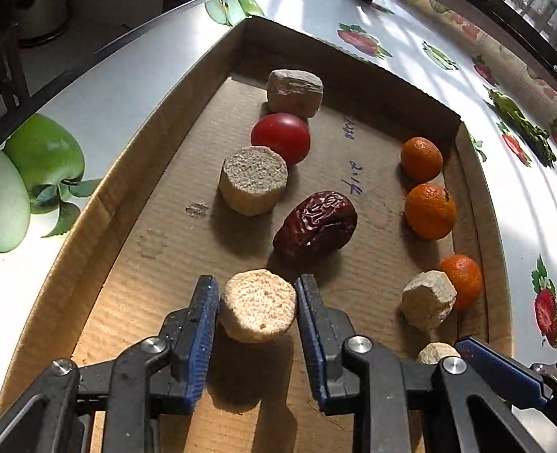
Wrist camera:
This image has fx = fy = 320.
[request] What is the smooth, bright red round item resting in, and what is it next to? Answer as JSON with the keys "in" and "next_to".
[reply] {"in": "brown cardboard tray", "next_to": "beige cork-like chunks"}
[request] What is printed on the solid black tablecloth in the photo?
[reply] The tablecloth isn't black; it is mostly white, with fruit and leaves printed on it.
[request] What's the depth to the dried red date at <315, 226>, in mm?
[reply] About 136 millimetres from the camera.
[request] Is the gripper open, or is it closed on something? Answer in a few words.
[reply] Closed on a beige chunk
